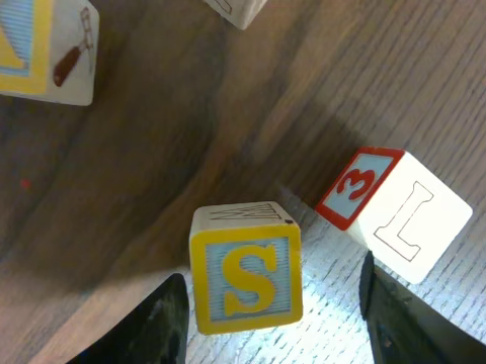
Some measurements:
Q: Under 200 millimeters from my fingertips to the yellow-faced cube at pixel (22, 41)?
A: yep
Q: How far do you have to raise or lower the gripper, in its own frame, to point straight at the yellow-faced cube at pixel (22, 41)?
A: up by 69 millimeters
